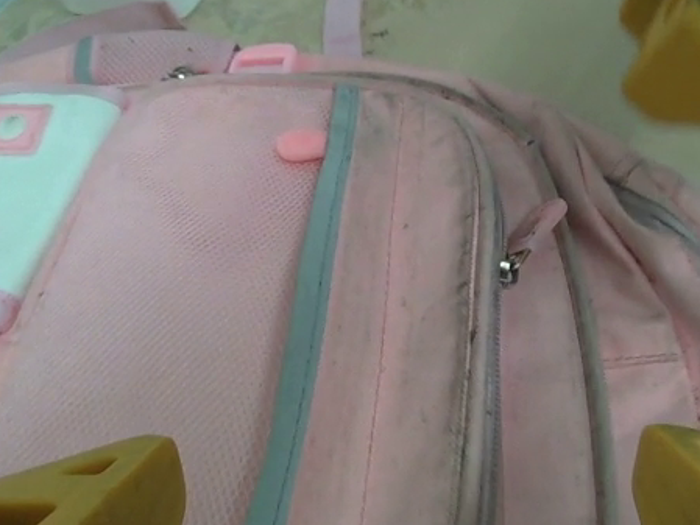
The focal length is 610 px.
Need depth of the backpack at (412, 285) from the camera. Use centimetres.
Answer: Looks like 18.0 centimetres.
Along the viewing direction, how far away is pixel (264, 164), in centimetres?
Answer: It's roughly 21.4 centimetres from the lens.
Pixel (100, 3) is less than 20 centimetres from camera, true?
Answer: no
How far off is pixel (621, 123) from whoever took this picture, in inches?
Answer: 11.6 inches, roughly.
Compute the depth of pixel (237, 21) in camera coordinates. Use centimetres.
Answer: I'd estimate 42.1 centimetres.
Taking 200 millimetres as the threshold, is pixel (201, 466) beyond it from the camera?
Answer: no
